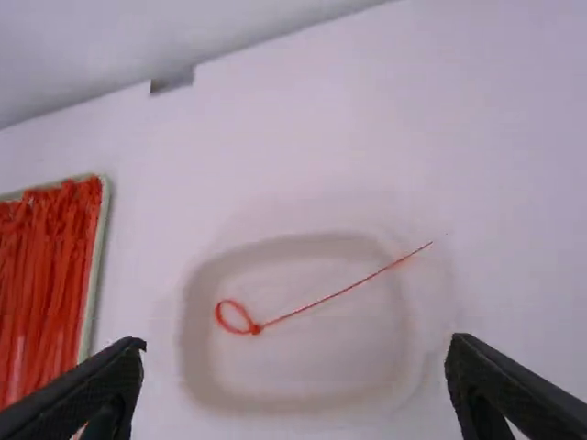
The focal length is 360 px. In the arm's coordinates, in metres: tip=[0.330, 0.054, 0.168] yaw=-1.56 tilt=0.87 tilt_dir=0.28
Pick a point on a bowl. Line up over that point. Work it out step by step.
Bowl: pixel (348, 361)
Going straight down, the gripper lands at: (377, 363)
Error right in the picture: about -0.022 m
Error up in the picture: about 0.001 m
Picture right, in the arm's axes = (cos(yaw), sin(yaw)) = (cos(-1.56), sin(-1.56)) = (0.011, -1.000)
Picture up, in the arm's axes = (-sin(yaw), cos(yaw)) = (1.000, 0.011)
Move = error right * picture right + error up * picture up = -0.022 * (0.011, -1.000) + 0.001 * (1.000, 0.011) = (0.001, 0.022) m
Goal = tip + move = (0.330, 0.054) + (0.001, 0.022) = (0.331, 0.076) m
Distance to move = sqrt(0.001^2 + 0.022^2) = 0.022 m
Lined up already (within 0.02 m)? 0.022 >= 0.02, so no
